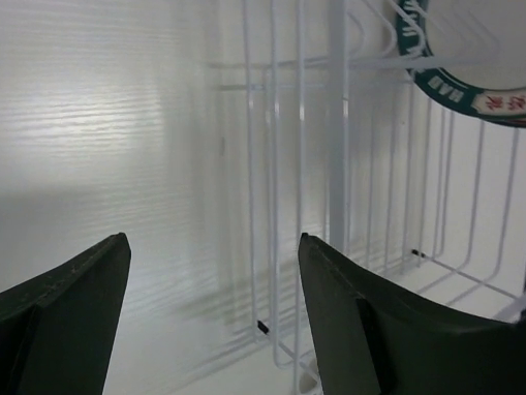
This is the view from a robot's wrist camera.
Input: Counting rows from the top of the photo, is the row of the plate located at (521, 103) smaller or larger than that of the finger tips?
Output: Smaller.
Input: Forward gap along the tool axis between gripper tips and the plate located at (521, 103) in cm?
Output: Around 19.6 cm.
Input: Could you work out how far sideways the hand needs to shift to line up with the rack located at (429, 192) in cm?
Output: Right 23.7 cm.
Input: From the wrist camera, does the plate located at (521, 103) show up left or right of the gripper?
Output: Right.
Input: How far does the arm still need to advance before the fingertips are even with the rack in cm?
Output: Around 21.4 cm.
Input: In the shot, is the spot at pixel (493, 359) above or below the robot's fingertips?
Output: Below.
